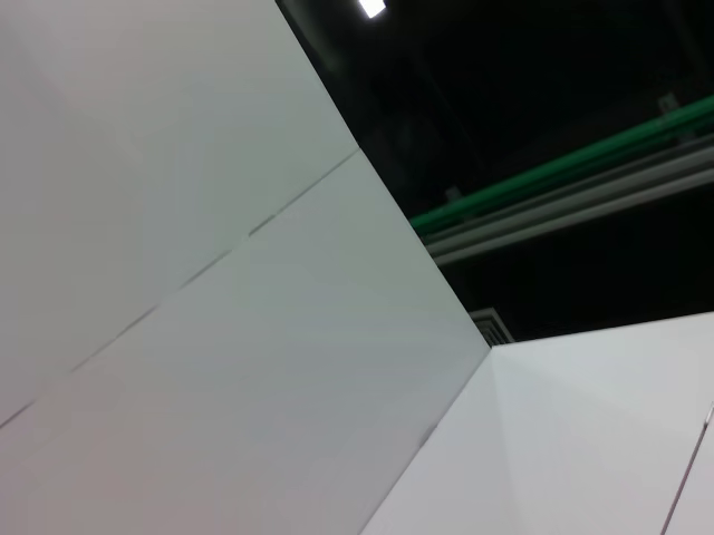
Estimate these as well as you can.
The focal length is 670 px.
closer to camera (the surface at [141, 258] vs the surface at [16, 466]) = The surface at [16, 466].
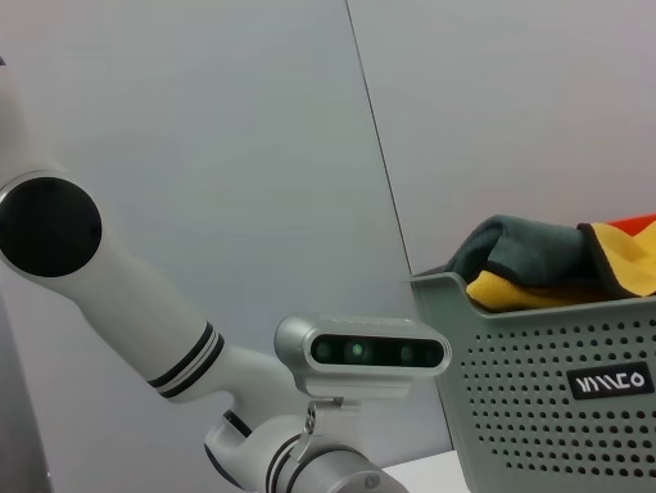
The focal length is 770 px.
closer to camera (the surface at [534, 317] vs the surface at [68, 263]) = The surface at [68, 263].
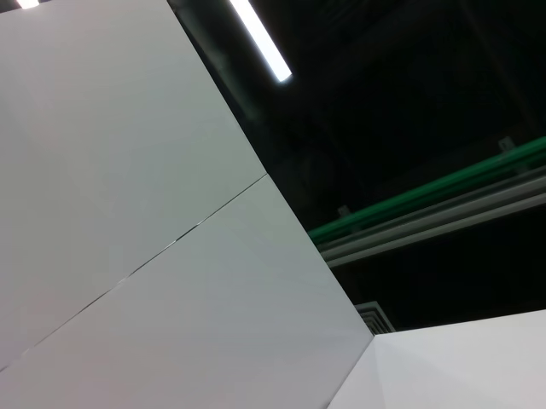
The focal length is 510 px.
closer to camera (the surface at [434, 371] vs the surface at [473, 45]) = The surface at [434, 371].
